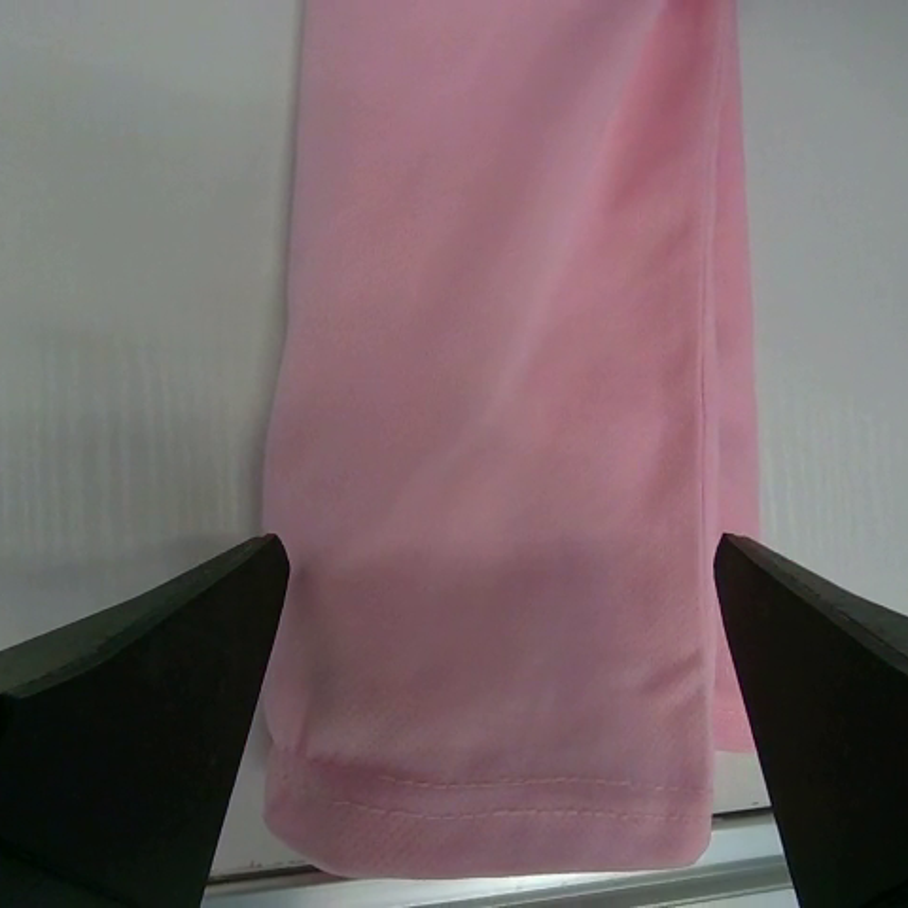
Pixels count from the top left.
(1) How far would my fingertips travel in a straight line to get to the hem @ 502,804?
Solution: About 0.060 m.
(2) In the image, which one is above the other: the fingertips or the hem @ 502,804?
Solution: The fingertips.
